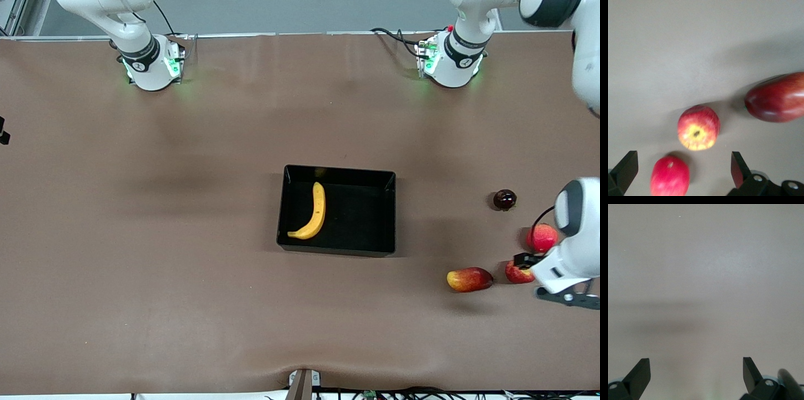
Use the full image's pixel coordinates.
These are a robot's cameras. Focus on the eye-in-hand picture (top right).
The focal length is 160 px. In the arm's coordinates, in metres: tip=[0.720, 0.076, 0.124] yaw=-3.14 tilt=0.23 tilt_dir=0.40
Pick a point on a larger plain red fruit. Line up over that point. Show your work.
Larger plain red fruit: pixel (669, 177)
Where the gripper would land: (698, 132)
Error right in the image: about -0.051 m
Error up in the image: about -0.086 m
Image right, in the arm's axes = (cos(yaw), sin(yaw)) = (cos(-3.14), sin(-3.14)) = (-1.000, -0.002)
Image up, in the arm's axes = (-sin(yaw), cos(yaw)) = (0.002, -1.000)
Move = error right * image right + error up * image up = -0.051 * (-1.000, -0.002) + (-0.086) * (0.002, -1.000) = (0.051, 0.086) m
Goal = tip + move = (0.720, 0.076) + (0.051, 0.086) = (0.771, 0.162) m
Distance to move = sqrt(0.051^2 + 0.086^2) = 0.100 m
Lined up to begin with (within 0.02 m)? 0.100 >= 0.02, so no
